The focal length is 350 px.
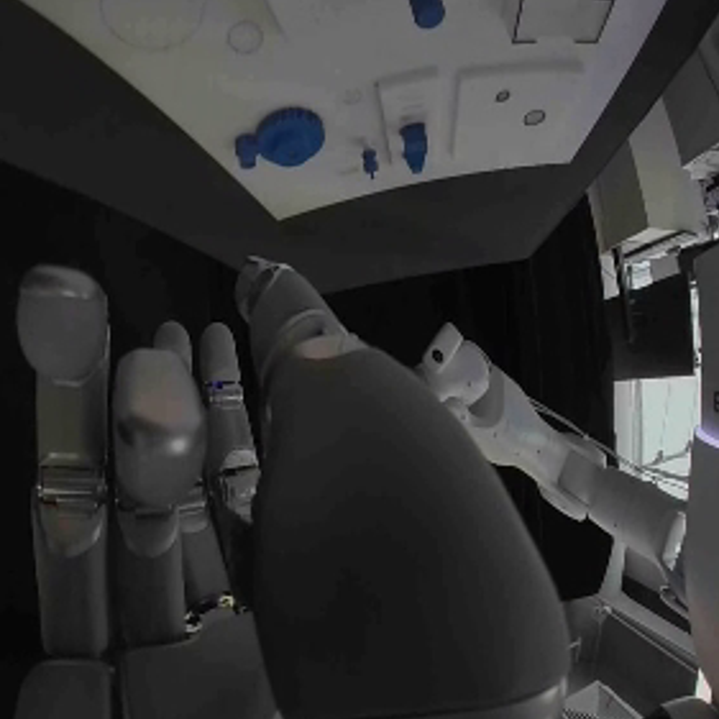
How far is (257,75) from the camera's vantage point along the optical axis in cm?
21.6

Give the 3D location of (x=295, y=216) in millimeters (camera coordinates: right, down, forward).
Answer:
(-81, -155, 444)

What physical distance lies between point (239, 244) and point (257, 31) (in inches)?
12.97

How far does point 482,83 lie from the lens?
24.7 cm

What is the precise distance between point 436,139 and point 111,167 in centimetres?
31.3

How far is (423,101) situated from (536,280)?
1.355 meters

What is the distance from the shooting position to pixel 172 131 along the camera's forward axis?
0.244 metres

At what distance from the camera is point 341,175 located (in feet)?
1.212

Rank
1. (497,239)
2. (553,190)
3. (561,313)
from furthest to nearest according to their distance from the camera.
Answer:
(561,313) > (497,239) > (553,190)

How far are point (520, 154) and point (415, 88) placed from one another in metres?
0.170

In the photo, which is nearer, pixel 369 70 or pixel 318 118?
pixel 369 70

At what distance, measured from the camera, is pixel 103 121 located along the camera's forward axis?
201 millimetres

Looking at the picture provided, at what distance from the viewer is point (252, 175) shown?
0.334 metres

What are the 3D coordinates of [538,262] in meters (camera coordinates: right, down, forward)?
(0.782, -0.345, 1.404)

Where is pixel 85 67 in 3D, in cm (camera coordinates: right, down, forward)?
(-16.9, -16.4, 15.2)

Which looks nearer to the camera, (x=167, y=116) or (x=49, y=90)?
(x=49, y=90)

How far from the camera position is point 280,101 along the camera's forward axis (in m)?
0.246

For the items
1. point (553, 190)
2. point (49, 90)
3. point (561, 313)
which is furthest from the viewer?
point (561, 313)

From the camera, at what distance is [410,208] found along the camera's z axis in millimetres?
473

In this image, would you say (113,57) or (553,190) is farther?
(553,190)

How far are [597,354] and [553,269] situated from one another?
35.0 cm

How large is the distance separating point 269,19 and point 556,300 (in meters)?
1.527

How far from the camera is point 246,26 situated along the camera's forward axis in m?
0.176
